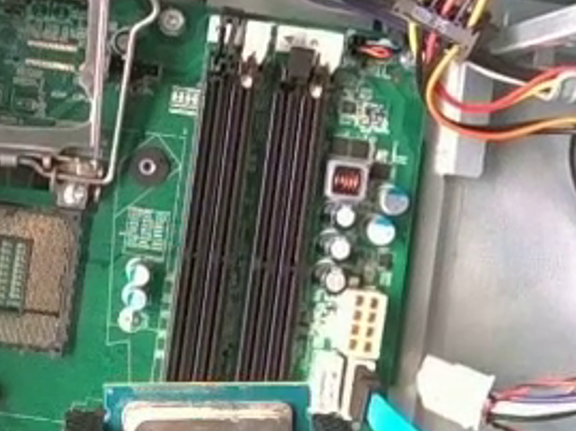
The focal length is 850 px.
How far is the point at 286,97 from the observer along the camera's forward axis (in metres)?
0.247

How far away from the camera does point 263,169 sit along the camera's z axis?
247mm

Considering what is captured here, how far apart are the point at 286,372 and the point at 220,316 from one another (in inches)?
0.99

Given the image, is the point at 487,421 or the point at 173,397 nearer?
the point at 173,397

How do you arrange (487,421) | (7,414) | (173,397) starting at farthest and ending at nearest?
(487,421), (7,414), (173,397)

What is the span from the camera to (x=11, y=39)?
23.5cm

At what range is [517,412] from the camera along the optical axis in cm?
26.0

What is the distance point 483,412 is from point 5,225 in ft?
0.484

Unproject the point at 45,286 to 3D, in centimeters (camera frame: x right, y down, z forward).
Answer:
(-7.0, 2.1, 24.1)

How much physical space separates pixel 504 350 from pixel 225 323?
9.4 cm

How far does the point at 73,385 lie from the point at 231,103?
0.094 m

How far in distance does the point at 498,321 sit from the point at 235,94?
0.113m

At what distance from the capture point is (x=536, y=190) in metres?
0.283

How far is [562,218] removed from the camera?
11.24 inches

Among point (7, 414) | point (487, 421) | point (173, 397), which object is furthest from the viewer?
point (487, 421)

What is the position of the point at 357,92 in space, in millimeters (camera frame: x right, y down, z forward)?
(20, -37, 255)

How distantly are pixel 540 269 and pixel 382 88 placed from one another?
0.263 ft

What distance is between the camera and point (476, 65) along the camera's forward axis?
24.6cm

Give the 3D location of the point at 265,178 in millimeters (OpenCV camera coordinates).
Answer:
(-7, -11, 247)

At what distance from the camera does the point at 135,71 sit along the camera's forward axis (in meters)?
0.239

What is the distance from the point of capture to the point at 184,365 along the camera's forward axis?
24.7 centimetres

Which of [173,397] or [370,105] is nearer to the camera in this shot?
[173,397]
